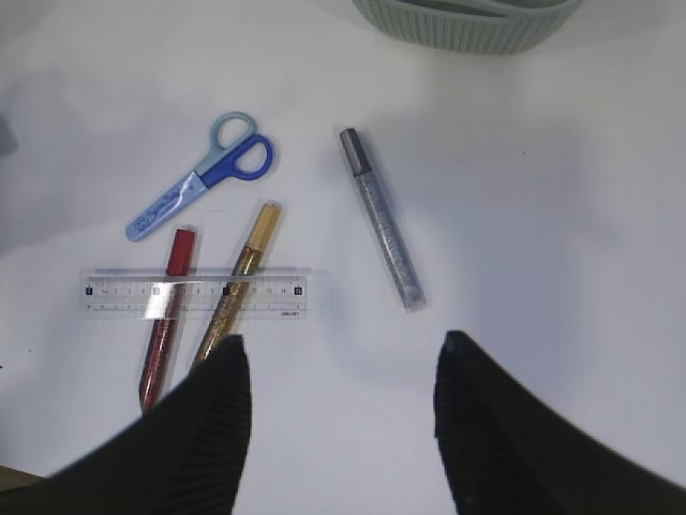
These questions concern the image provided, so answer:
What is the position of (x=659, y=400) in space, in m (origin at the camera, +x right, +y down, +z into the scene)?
(0.193, 0.100, 0.325)

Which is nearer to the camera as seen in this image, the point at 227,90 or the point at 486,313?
the point at 486,313

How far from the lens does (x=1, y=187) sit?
40.8 cm

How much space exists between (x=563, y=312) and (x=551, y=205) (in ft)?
0.227

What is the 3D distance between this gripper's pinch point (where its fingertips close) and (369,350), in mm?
240

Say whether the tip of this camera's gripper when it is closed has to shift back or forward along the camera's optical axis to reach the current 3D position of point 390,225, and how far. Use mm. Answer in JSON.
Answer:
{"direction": "forward", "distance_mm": 229}

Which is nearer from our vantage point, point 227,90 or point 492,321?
point 492,321

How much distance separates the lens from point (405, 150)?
36.1 cm

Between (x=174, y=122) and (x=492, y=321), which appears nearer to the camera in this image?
(x=492, y=321)

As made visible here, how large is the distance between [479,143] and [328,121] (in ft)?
0.345

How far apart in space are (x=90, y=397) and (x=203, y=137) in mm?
204

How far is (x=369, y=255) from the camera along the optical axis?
360 mm

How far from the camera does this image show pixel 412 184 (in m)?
0.359

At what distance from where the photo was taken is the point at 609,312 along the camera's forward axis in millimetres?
333

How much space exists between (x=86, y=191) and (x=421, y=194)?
9.79 inches

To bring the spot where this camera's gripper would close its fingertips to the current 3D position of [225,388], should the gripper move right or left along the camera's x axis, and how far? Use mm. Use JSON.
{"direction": "left", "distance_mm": 21}

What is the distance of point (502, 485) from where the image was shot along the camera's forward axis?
78 millimetres

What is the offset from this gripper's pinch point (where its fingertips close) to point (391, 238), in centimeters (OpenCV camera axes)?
(3.2, -2.4, 22.7)

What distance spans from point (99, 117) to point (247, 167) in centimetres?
12.4

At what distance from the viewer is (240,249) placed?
37.5 centimetres

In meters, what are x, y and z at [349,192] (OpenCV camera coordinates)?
(0.003, -0.031, 0.365)

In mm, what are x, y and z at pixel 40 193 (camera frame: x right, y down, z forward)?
(-231, -33, 402)

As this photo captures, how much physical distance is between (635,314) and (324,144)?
0.230 metres

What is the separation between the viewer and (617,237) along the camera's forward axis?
1.101 feet

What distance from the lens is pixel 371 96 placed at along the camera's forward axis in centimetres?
36.8
